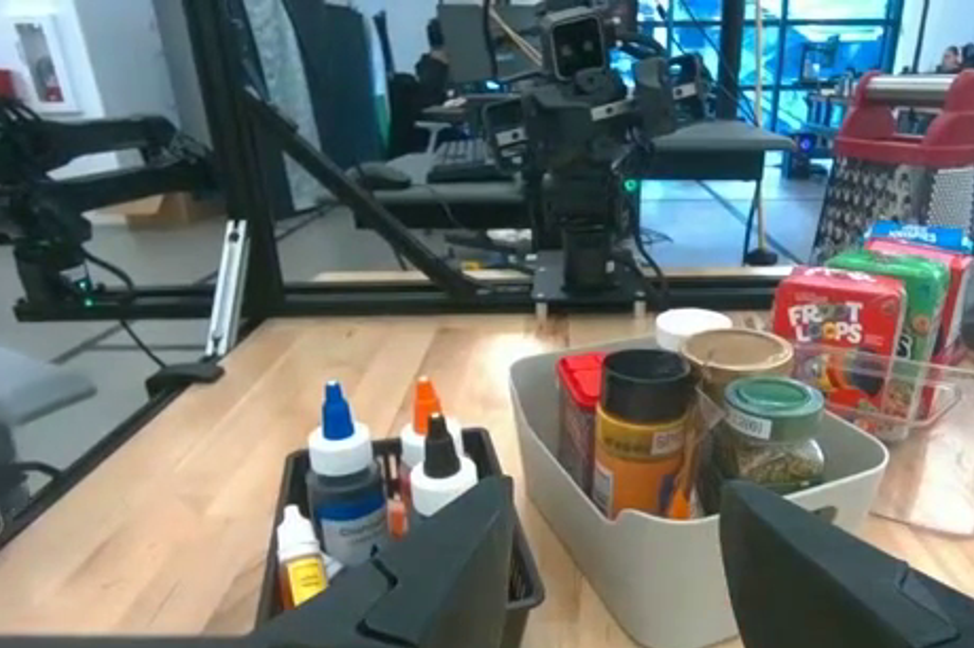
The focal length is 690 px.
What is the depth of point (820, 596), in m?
0.07
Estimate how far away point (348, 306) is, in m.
0.76
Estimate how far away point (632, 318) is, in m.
0.74
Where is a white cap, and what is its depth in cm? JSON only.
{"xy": [297, 541], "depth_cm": 29.3}
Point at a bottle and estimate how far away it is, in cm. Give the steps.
Position in the image: (348, 500)
Edges: (308, 483), (375, 465)
Apparent span = √((375 - 308)² + (483 - 465)²) = 69 px
True span ≈ 3.1 cm
Depth = focal length × true span / apparent span = 690 × 3.1 / 69 = 31.0 cm
